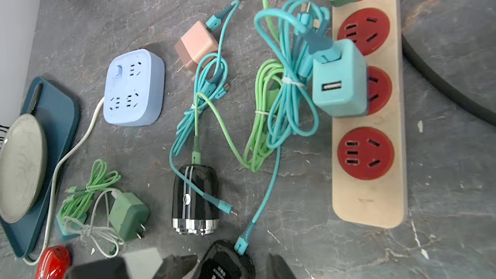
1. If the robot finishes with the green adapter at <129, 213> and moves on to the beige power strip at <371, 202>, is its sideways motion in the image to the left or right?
Right
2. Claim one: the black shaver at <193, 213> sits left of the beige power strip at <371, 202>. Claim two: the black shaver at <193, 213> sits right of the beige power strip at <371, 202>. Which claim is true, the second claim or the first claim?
The first claim
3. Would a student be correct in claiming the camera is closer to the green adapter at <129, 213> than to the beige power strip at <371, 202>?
No
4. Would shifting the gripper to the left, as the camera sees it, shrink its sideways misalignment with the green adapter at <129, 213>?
Yes
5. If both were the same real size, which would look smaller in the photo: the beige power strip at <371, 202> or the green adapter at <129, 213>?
The green adapter
